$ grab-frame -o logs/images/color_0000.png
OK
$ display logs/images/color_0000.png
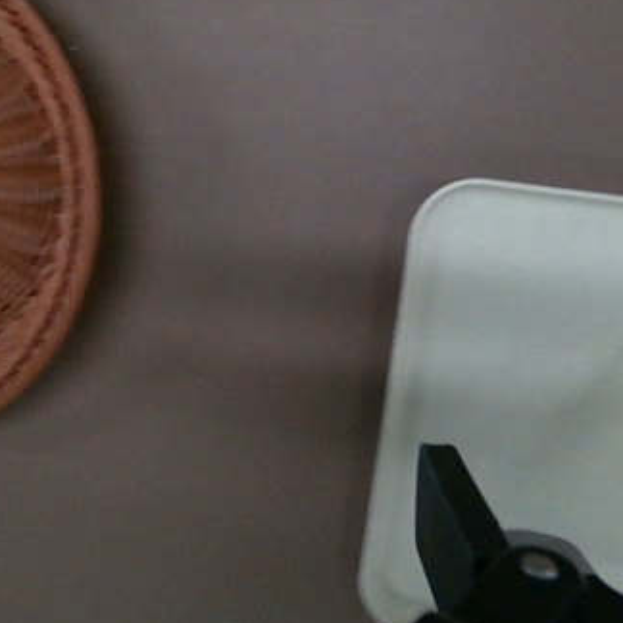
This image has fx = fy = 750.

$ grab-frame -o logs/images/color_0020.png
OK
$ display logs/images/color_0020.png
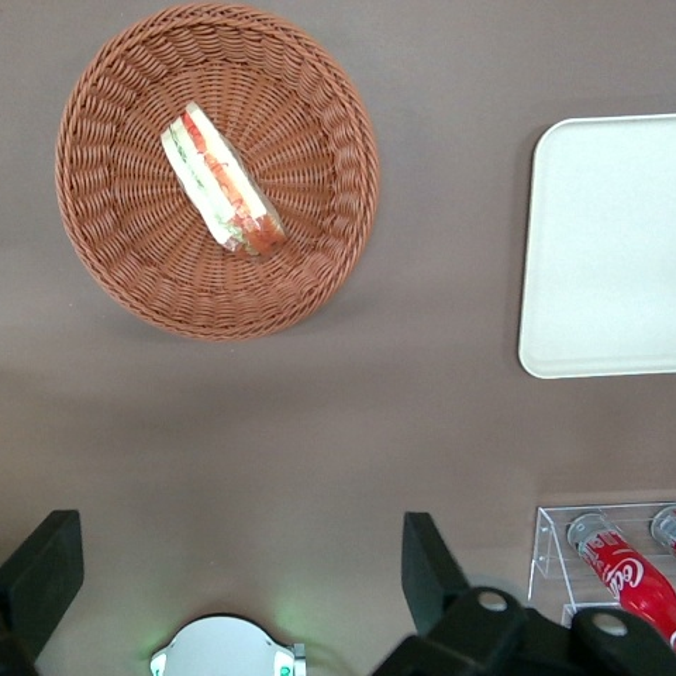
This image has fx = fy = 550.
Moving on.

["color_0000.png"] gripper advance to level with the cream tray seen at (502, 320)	236mm
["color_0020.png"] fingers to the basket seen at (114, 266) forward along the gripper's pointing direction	386mm
